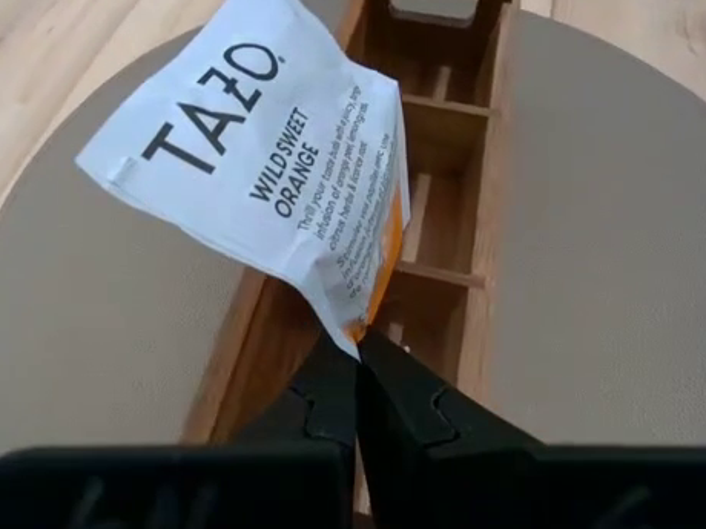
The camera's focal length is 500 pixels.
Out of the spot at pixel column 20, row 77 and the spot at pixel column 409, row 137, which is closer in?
spot at pixel column 409, row 137
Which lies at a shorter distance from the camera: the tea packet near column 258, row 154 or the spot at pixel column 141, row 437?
tea packet near column 258, row 154
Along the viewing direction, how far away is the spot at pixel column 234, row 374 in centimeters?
14.2
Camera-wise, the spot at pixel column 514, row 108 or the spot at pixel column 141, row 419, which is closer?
spot at pixel column 141, row 419
